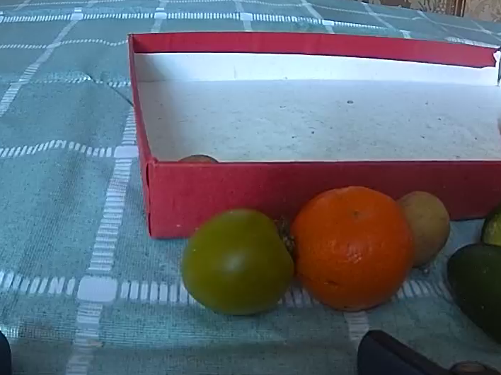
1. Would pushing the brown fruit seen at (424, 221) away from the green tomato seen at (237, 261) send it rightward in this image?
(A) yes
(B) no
(A) yes
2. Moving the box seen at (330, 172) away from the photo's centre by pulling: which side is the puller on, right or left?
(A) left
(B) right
(B) right
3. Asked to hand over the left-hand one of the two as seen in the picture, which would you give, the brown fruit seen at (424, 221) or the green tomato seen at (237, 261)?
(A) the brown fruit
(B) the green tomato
(B) the green tomato
